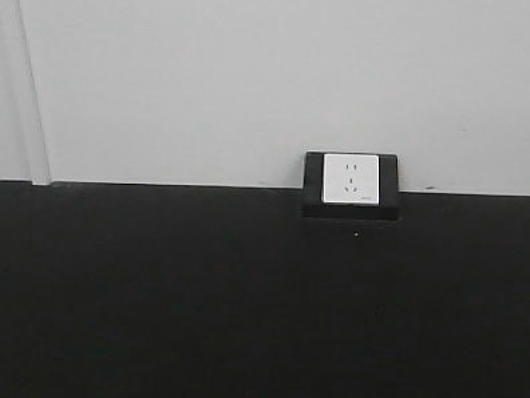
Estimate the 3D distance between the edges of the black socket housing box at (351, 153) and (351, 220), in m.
0.111
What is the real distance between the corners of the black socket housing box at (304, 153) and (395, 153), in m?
0.145
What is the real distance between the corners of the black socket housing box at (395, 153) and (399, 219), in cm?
11.2
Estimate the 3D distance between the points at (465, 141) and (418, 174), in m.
0.092
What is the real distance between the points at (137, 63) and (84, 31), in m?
0.090
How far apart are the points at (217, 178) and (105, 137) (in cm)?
19.2
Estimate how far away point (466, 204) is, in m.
1.040
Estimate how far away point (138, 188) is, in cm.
107.8
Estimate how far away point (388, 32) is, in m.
0.963
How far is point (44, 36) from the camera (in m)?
1.007
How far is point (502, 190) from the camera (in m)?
1.061
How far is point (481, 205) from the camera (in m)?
1.042
